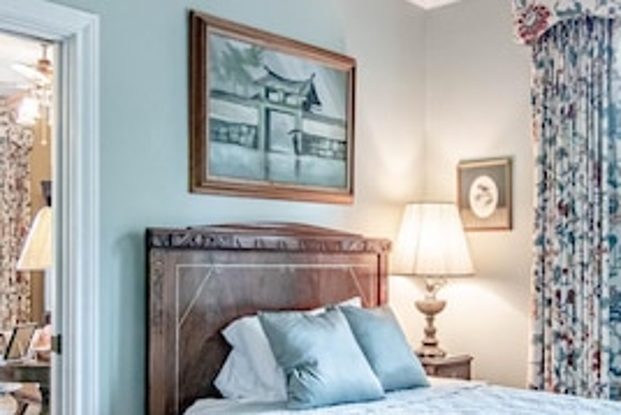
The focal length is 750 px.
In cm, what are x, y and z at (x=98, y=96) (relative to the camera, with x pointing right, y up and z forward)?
(-80, 41, 293)

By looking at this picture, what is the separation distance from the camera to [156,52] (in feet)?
10.4

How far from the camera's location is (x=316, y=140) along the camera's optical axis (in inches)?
150

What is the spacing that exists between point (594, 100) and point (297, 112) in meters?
1.46

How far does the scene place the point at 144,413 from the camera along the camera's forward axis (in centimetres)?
297

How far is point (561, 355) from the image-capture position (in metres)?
3.64

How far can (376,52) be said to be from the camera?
4236 mm

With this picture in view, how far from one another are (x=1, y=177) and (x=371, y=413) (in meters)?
5.36

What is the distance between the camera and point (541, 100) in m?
3.87

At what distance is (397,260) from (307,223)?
654mm

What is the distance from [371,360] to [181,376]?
79 cm

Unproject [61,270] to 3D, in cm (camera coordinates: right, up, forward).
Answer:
(-92, -24, 284)

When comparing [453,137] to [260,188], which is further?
[453,137]

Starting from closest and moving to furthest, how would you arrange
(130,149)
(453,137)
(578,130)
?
1. (130,149)
2. (578,130)
3. (453,137)

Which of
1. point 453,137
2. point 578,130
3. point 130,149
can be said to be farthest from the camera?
point 453,137

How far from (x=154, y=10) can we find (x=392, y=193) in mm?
1749

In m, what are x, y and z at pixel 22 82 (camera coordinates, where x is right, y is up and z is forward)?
(-2.41, 1.04, 6.56)

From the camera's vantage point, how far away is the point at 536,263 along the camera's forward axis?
380 cm

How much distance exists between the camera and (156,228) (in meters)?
3.03

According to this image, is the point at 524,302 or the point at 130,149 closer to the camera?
the point at 130,149

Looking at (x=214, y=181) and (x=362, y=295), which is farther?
(x=362, y=295)

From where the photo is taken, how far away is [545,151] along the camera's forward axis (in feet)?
12.6

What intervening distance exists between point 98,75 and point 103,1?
297 millimetres
